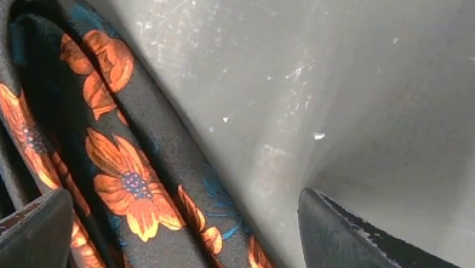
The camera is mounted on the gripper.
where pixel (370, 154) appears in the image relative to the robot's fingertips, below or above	above
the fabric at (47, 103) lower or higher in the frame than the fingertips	higher
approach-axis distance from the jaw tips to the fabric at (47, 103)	35 mm
